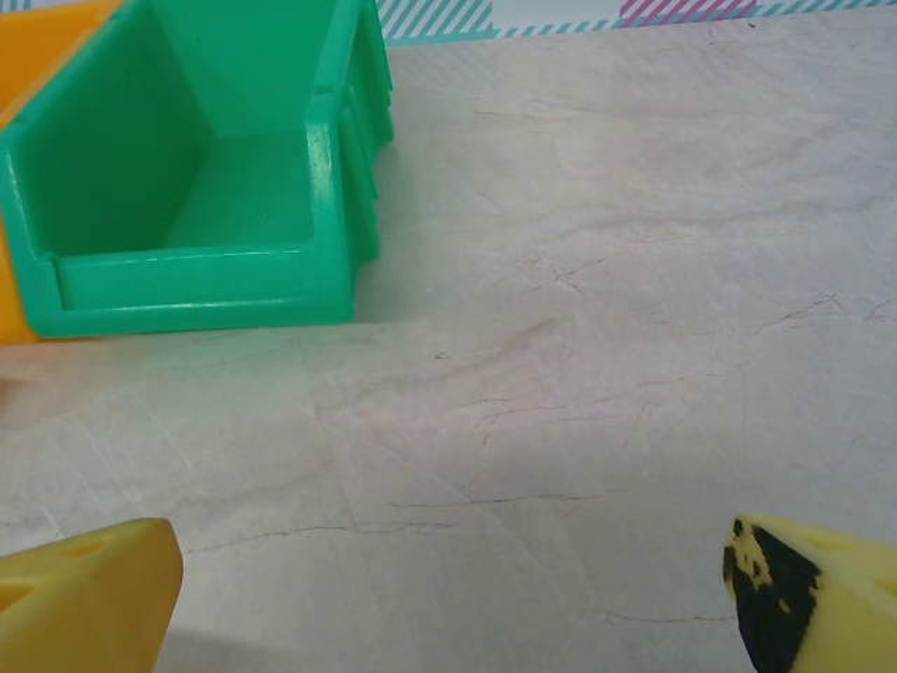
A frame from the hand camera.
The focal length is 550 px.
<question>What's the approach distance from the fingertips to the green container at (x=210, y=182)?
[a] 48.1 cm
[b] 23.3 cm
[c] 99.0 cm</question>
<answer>b</answer>
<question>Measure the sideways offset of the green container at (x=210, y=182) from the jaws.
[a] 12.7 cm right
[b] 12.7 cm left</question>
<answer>b</answer>
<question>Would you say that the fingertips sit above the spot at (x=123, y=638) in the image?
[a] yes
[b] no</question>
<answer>a</answer>
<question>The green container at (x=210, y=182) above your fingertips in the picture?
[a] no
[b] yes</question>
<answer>b</answer>
